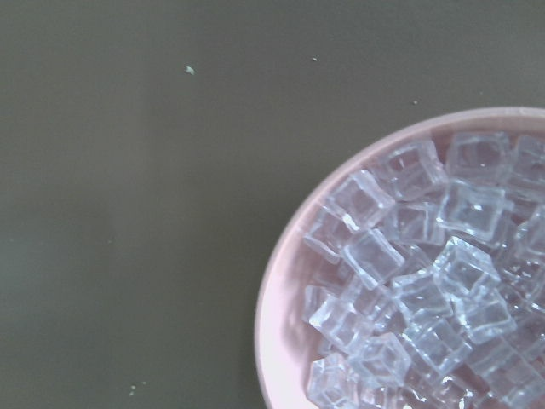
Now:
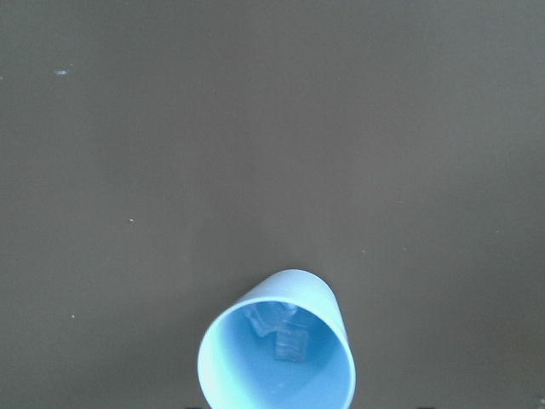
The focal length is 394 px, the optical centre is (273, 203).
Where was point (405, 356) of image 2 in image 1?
[38, 331]
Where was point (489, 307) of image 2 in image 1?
[100, 300]
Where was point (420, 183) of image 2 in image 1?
[57, 189]
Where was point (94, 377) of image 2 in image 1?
out of view
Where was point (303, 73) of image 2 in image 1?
out of view
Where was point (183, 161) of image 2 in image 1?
out of view
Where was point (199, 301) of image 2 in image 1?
out of view
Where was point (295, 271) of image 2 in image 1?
out of view
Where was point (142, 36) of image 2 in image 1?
out of view
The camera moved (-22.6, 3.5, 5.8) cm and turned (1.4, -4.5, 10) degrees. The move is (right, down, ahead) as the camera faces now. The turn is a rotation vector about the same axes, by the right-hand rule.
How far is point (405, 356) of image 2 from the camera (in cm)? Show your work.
In image 1: (38, 331)
Lens distortion: small
Without the rotation = (38, 331) rotated by (-1.4, 4.5, -10) degrees = (101, 372)
Shift in x = 101 - 405 = -304 px
Pixels from centre = 101 - 273 = -172 px
Depth = (focal length · move right - pixels from centre · move ahead) / shift = (394 · (-22.6) - (-172) · 5.8) / (-304) = (-8904.4 - (-997.6)) / (-304) = -7906.8 / (-304) = 26.0 cm
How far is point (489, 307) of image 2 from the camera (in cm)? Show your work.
In image 1: (100, 300)
Lens distortion: small
Without the rotation = (100, 300) rotated by (-1.4, 4.5, -10) degrees = (154, 333)
Shift in x = 154 - 489 = -335 px
Pixels from centre = 154 - 273 = -119 px
Depth = (focal length · move right - pixels from centre · move ahead) / shift = (394 · (-22.6) - (-119) · 5.8) / (-335) = (-8904.4 - (-690.2)) / (-335) = -8214.2 / (-335) = 24.5 cm
